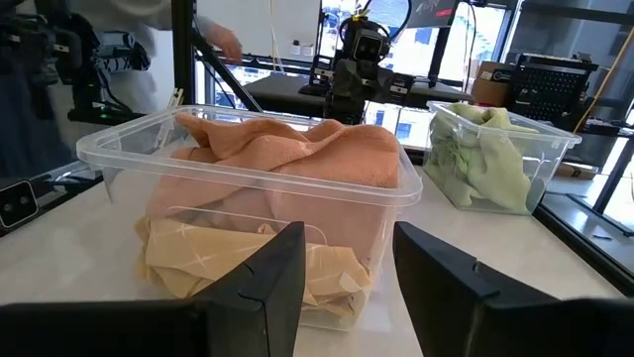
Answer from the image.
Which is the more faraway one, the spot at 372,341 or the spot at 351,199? the spot at 372,341
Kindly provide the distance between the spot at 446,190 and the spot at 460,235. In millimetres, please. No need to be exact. ~151 mm
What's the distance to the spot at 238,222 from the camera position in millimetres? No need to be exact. ~258 mm
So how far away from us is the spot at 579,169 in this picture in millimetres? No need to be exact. ~3645 mm
